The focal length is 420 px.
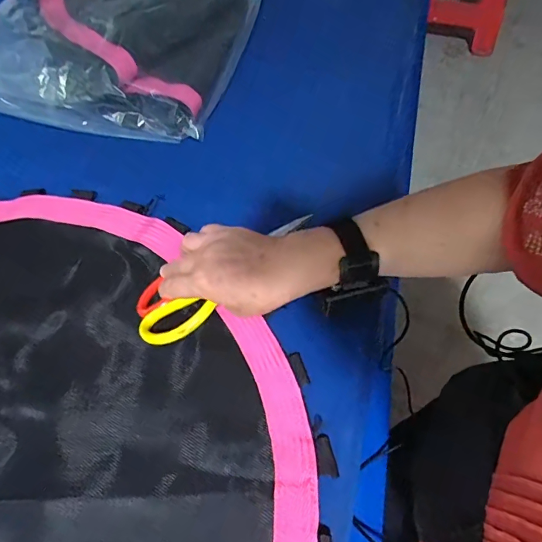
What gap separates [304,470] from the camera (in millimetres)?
372

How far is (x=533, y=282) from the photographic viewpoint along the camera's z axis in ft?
1.117

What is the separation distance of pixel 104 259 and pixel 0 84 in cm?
33.3

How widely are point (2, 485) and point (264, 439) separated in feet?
0.812

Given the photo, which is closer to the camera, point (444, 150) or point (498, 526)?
point (498, 526)

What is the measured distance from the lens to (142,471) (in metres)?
0.385

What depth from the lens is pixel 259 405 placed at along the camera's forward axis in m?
0.411

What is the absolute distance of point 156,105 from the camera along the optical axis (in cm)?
58.7

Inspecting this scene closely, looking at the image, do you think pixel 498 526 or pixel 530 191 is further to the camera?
pixel 530 191

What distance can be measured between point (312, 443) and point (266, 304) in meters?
0.132

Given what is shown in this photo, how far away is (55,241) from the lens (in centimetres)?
53.3

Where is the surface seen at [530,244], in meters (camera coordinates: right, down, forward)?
(0.201, -0.021, 0.334)

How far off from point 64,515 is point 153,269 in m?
0.256

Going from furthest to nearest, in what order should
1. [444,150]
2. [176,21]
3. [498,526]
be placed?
[444,150] > [176,21] > [498,526]

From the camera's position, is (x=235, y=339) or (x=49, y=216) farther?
(x=49, y=216)

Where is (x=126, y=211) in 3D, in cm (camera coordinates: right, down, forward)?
(-18.7, -7.7, 53.8)

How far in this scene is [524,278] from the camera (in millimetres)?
343

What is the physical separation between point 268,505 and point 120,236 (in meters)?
0.349

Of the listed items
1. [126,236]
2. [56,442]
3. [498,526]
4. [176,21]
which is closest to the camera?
[498,526]

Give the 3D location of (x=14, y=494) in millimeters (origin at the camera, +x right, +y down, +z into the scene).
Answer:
(-235, 205, 379)

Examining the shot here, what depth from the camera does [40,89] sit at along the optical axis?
598 mm

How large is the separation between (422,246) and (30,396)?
1.341ft

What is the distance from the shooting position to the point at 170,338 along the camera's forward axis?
407 millimetres
